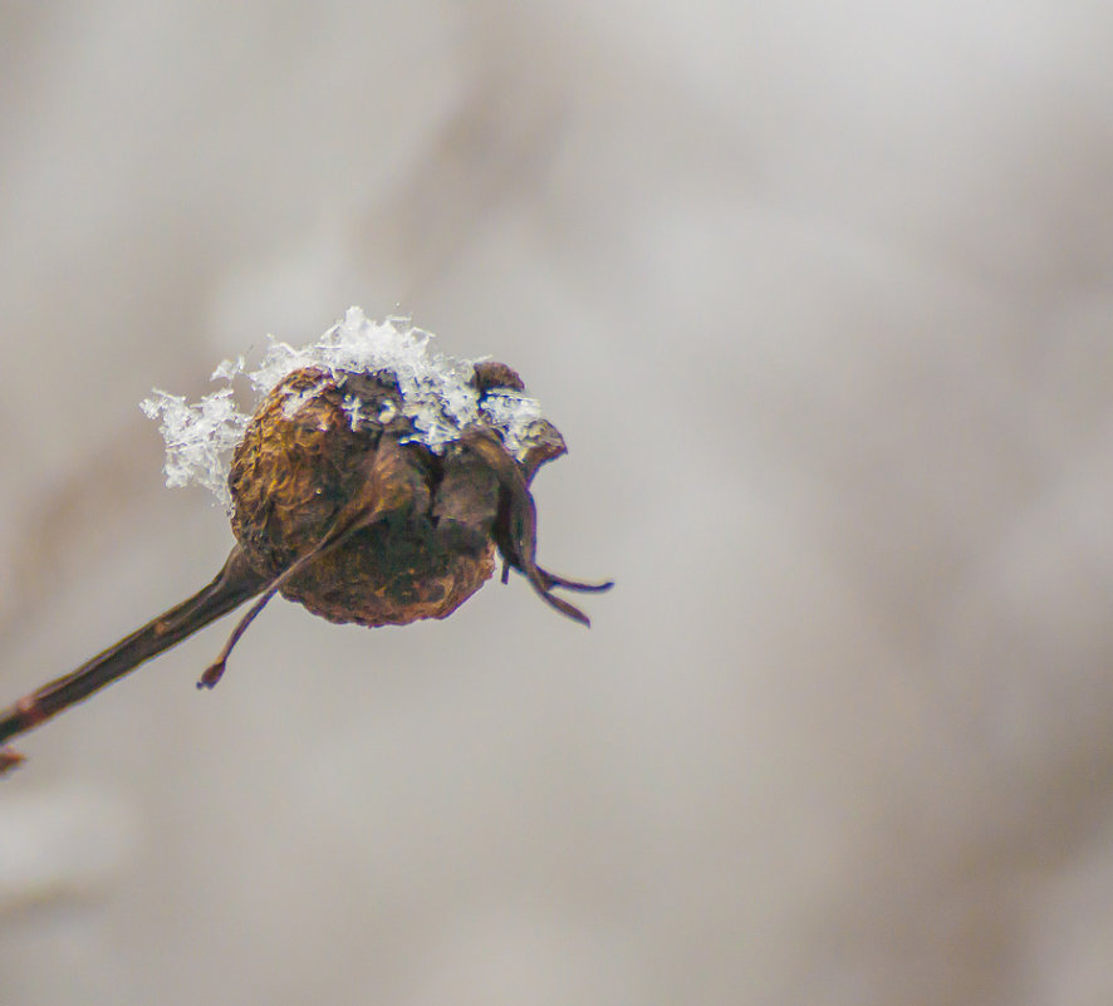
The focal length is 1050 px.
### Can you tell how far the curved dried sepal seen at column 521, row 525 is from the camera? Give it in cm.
Around 4.3 centimetres.

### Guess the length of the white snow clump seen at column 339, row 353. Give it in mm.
Around 16 millimetres long.

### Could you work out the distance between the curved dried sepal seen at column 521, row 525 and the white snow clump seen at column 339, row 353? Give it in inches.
It comes to 0.4 inches.

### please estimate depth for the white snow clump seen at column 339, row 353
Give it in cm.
The depth is 4.5 centimetres.

